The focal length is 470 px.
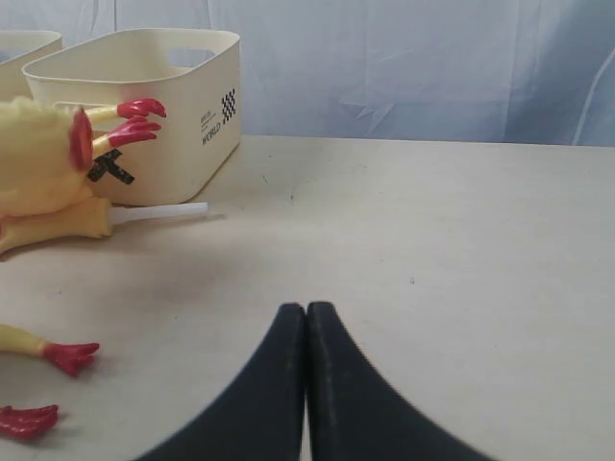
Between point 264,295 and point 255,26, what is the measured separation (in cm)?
48.8

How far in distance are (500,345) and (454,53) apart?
0.498m

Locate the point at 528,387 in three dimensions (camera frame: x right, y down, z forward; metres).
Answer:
(0.148, 0.118, 0.318)

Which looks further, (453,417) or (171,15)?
(171,15)

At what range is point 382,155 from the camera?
63.0cm

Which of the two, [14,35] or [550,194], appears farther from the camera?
[14,35]

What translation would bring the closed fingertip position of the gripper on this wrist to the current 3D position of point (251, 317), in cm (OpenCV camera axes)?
(-4.3, 5.3, 25.6)

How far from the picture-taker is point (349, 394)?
7.5cm

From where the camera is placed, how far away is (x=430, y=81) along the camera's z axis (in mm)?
736

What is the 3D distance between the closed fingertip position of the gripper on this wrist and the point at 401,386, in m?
0.226

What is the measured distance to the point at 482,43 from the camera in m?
0.697

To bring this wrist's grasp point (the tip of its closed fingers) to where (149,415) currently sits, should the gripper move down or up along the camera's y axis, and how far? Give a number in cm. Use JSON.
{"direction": "down", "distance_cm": 9.9}

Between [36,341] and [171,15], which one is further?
[171,15]

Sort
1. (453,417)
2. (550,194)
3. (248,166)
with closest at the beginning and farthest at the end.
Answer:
(453,417)
(550,194)
(248,166)

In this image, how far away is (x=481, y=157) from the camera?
0.619 m

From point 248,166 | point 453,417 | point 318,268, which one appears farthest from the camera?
point 248,166

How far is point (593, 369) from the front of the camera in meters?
0.330

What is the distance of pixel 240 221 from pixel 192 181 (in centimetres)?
7.8

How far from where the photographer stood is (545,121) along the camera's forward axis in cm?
74.4

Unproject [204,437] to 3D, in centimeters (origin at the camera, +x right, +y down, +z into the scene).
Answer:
(-1.4, 3.1, 6.4)

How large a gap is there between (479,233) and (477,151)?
20.0 cm

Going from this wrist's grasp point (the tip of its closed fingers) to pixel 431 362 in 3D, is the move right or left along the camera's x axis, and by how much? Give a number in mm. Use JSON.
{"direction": "right", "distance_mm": 89}

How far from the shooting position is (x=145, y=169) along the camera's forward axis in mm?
487

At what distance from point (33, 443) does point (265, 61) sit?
61.0cm

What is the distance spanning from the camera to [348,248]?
0.453 m

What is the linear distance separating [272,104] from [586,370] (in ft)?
1.968

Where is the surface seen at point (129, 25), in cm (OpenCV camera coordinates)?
(-28.1, -29.3, 75.9)
